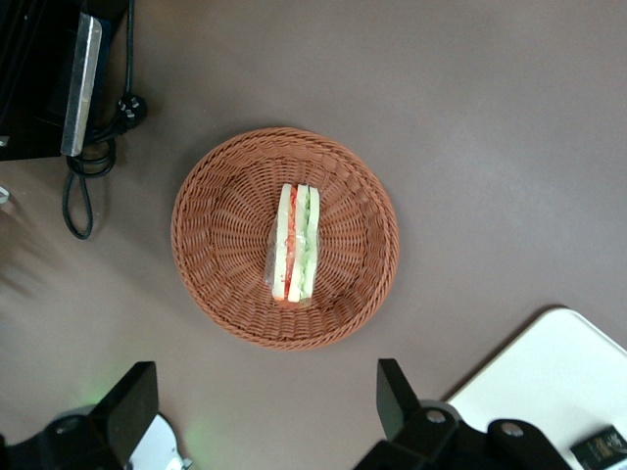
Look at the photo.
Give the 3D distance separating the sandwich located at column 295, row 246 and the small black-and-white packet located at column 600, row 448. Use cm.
53.8 cm
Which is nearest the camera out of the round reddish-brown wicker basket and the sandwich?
The sandwich
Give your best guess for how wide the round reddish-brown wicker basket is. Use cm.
29.4 cm
